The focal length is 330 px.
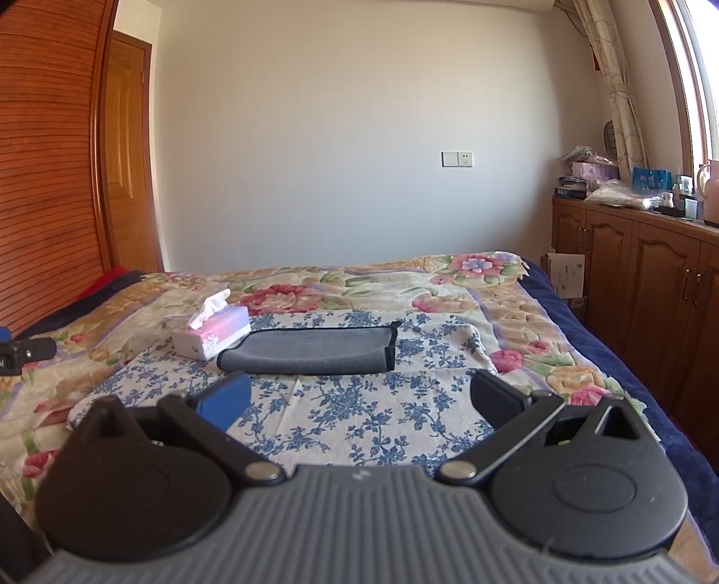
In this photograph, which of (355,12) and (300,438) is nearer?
(300,438)

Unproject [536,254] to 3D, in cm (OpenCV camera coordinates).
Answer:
(102.9, -23.7, 176.7)

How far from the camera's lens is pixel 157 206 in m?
1.86

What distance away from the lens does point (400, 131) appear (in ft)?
5.38

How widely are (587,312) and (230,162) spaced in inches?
83.10

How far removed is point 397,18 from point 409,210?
117.6 cm

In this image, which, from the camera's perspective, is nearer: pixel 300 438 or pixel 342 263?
pixel 300 438

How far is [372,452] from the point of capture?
0.33 meters

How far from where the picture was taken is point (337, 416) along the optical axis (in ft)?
1.32

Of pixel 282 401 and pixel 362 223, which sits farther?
pixel 362 223

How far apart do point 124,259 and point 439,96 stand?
2.02 metres

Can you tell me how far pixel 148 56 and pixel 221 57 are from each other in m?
0.60

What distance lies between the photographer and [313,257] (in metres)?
1.92

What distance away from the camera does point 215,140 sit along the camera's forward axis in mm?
1721

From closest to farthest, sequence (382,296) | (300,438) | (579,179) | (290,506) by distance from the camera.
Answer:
1. (290,506)
2. (300,438)
3. (382,296)
4. (579,179)

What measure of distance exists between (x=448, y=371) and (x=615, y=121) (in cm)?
163.2

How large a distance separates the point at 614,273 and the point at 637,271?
6.57 inches

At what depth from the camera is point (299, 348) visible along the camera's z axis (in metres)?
0.58

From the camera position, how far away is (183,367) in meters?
0.53

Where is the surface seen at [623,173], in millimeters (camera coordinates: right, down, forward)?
(1288, -598, 1178)

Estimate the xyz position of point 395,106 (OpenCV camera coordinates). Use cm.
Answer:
(18.1, -102.2, 159.6)

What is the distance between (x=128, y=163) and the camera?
5.080 ft

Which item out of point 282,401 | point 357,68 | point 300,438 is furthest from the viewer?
point 357,68
